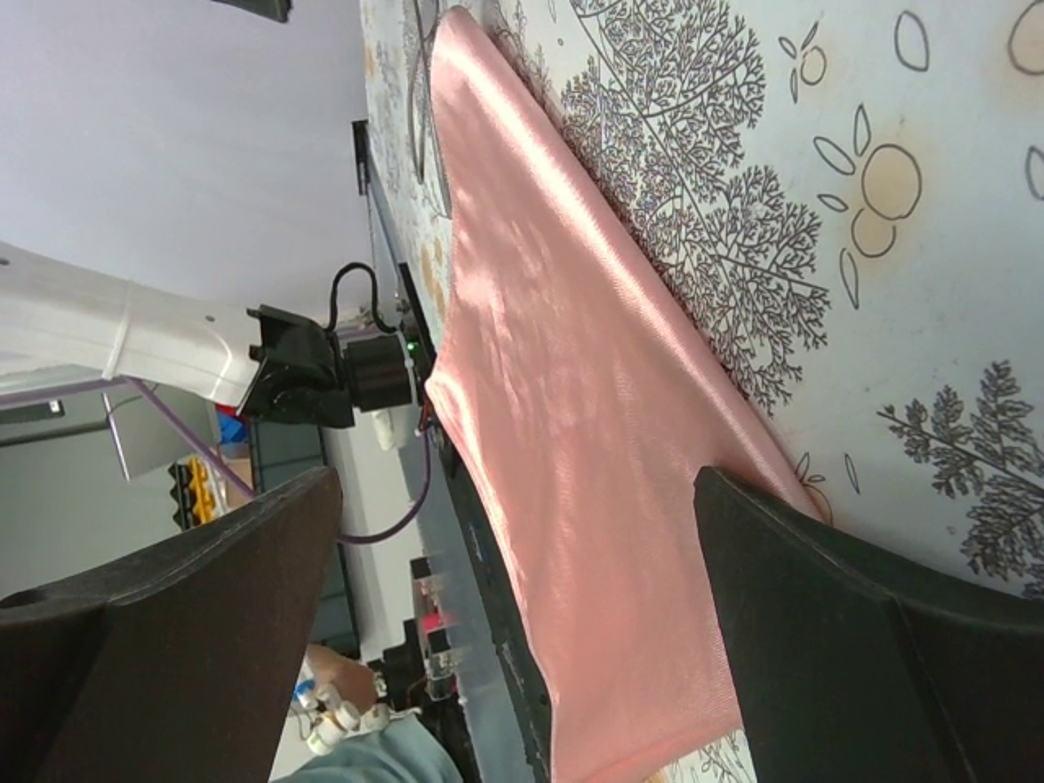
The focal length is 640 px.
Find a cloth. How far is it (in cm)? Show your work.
Pixel: (584, 403)
Opposite edges: (487, 37), (715, 738)
Apparent size = √((715 - 487)² + (738 - 37)²) = 737 px
True size ≈ 22.8 cm
Distance from the camera = focal length × true size / apparent size = 640 × 22.8 / 737 = 19.8 cm
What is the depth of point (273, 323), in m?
0.49
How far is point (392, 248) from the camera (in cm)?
63.7
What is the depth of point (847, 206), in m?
0.10
